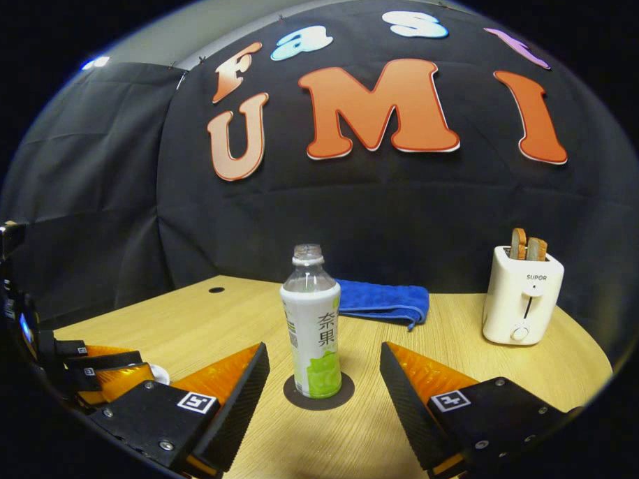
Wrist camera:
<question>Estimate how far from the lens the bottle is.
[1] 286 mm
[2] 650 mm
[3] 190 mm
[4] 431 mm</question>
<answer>[3]</answer>
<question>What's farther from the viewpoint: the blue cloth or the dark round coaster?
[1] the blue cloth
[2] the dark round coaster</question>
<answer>[1]</answer>
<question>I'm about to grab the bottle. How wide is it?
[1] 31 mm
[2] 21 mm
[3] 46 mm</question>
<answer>[3]</answer>
